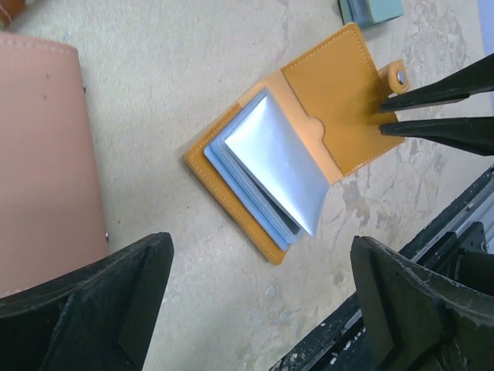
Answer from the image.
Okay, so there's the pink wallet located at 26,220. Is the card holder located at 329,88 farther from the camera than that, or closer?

Farther.

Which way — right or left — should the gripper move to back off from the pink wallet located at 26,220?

Right.

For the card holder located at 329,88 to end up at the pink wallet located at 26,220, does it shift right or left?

Left.

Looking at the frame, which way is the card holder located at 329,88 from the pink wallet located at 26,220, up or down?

Up.

